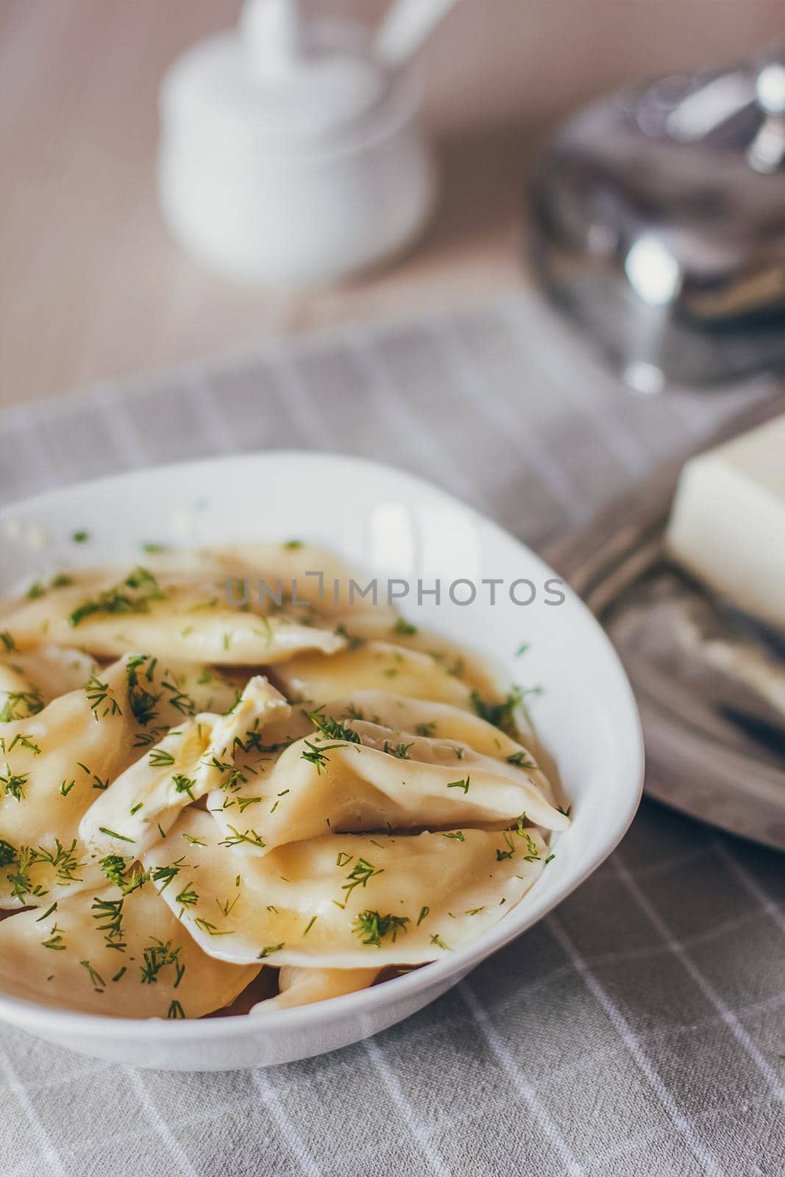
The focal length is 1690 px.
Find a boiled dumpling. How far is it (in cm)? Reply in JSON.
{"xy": [345, 894], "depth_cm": 35.7}
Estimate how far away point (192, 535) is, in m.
0.46
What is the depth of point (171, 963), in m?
0.36
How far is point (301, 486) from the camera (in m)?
0.45
